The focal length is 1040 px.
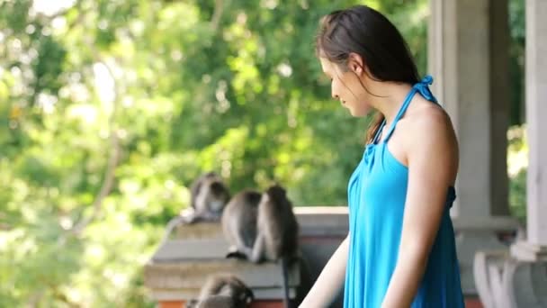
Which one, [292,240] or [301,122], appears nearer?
[292,240]

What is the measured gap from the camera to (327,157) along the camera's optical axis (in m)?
16.2

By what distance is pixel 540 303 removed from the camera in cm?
435

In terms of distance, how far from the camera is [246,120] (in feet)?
52.6

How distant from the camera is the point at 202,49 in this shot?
14.7 metres

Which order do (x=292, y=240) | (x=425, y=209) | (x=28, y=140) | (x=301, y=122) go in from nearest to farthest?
(x=425, y=209) → (x=292, y=240) → (x=28, y=140) → (x=301, y=122)

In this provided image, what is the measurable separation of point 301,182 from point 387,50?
1409cm

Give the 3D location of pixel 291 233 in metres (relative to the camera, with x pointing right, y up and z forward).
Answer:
(0.12, -0.50, 6.54)

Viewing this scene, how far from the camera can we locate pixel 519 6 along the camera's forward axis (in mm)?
12391

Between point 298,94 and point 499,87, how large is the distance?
27.8 ft

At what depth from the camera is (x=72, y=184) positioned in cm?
1634

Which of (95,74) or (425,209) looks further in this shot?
(95,74)

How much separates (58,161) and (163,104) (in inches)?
89.8

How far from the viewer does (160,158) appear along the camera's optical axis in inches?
639

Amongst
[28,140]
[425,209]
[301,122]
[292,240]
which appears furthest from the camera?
[301,122]

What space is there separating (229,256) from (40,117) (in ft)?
27.7

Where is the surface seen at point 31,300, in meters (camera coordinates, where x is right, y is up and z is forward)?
(-3.61, -2.18, 15.48)

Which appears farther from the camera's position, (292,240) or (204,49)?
(204,49)

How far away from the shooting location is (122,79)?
633 inches

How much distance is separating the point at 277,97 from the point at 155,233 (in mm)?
2933

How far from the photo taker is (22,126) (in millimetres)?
14477

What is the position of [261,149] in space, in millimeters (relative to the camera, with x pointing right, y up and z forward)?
(-203, 68, 17406)

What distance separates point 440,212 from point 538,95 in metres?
2.73
